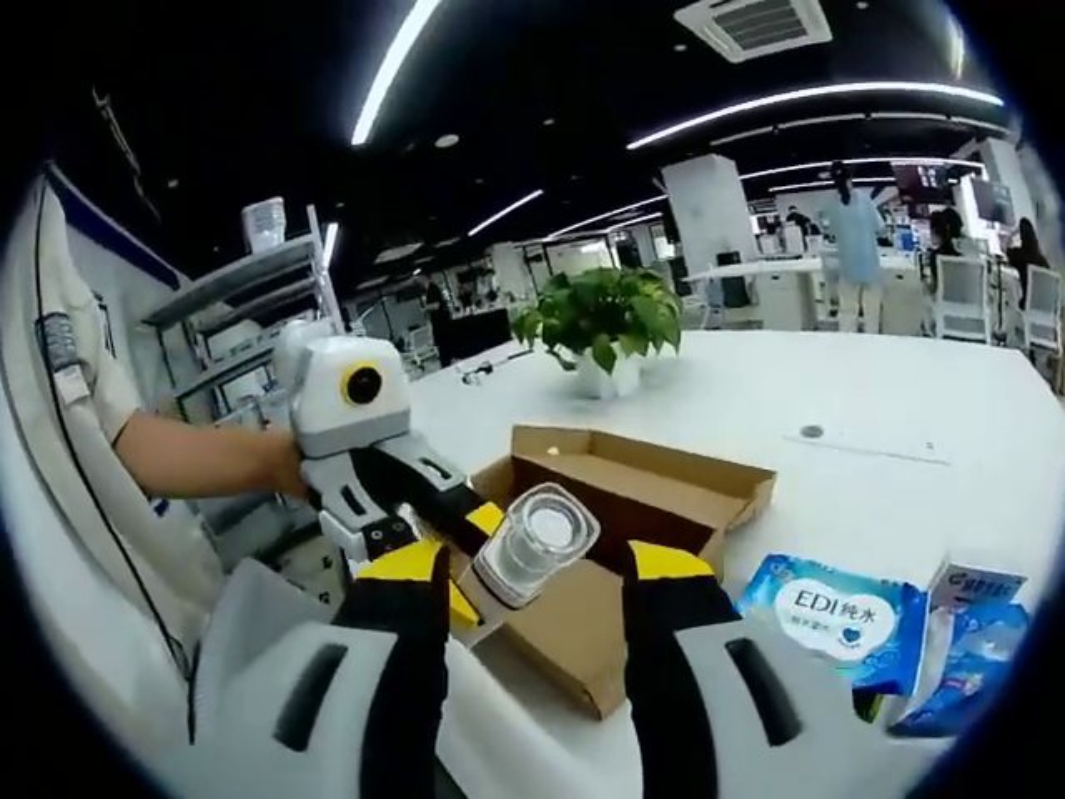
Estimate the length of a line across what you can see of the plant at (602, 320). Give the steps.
Physical span ≈ 36.6 cm
Opposite edges: (511, 320), (679, 320)
Apparent span = 679 - 511 = 168 px
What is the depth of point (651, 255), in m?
5.620
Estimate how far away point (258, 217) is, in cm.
153.4
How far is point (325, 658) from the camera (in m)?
0.046
